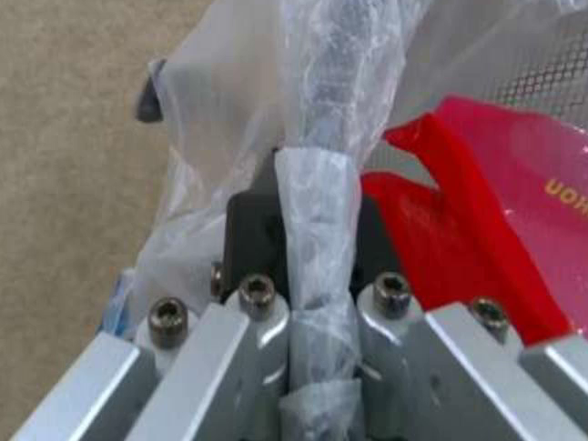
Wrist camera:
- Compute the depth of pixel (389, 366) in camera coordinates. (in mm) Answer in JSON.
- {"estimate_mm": 98}
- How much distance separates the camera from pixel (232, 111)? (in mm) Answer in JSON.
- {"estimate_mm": 165}
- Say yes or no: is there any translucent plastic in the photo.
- Yes, there is translucent plastic in the photo.
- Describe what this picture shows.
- A gripper with grey metal fingers and visible bolts holds a twisted piece of translucent plastic, with red and pink packaging and a mesh surface to the right and a tan surface to the left.
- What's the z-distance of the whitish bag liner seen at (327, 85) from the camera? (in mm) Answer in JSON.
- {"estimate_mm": 108}
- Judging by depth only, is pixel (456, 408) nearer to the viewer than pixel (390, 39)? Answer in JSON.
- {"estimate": true}
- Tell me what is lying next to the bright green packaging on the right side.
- The packaging on the right side is red and pink, not green, and it lies beside a mesh surface and clear plastic.
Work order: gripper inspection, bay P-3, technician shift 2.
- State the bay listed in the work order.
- The bay listed is P-3.
